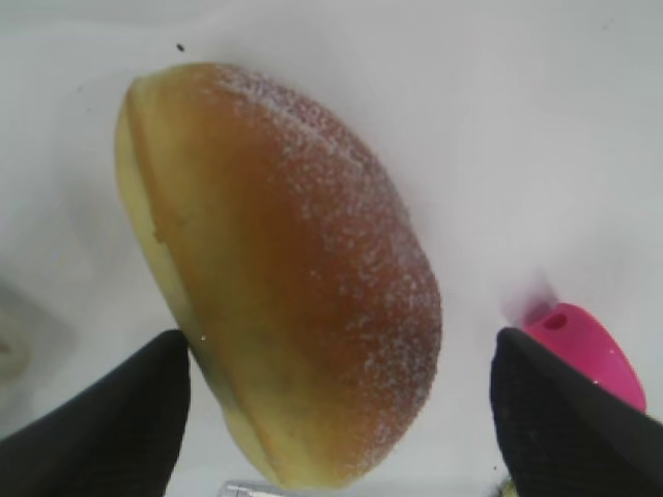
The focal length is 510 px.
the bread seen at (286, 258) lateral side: Left
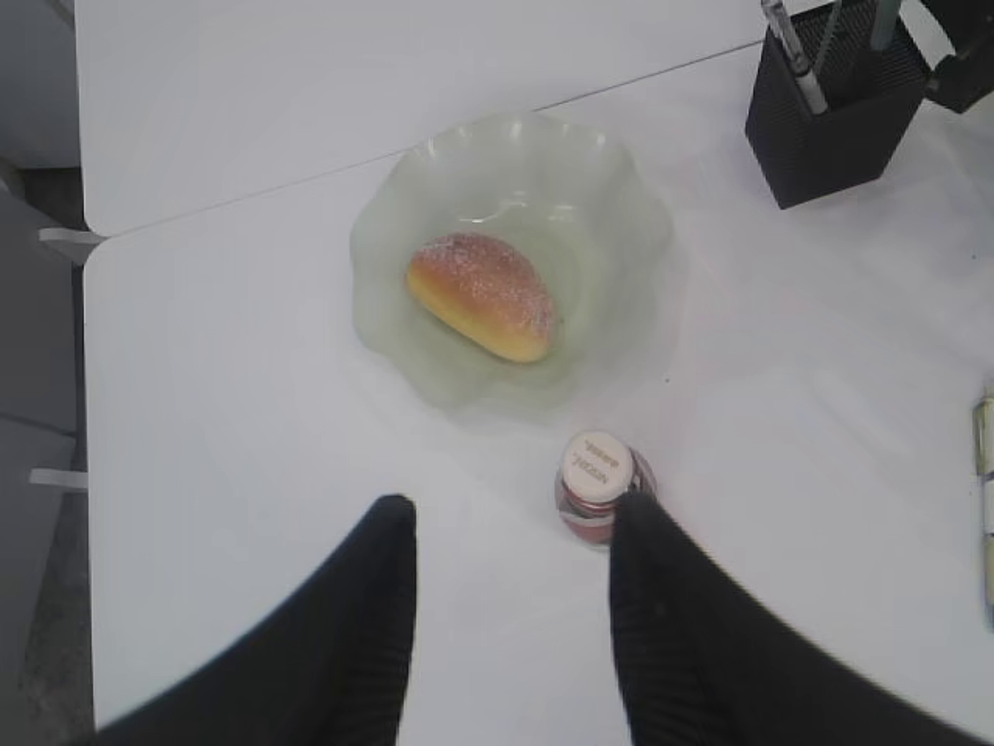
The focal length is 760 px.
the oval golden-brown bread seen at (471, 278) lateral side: Left
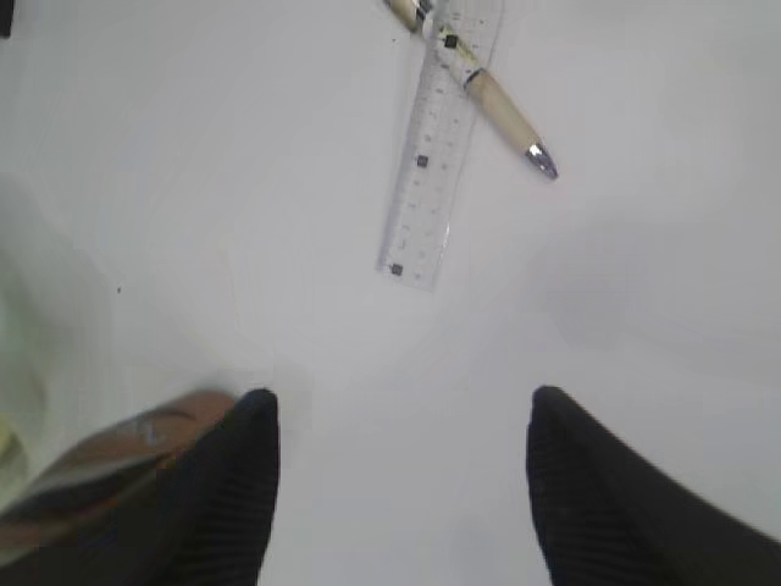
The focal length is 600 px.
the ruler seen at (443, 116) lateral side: Right
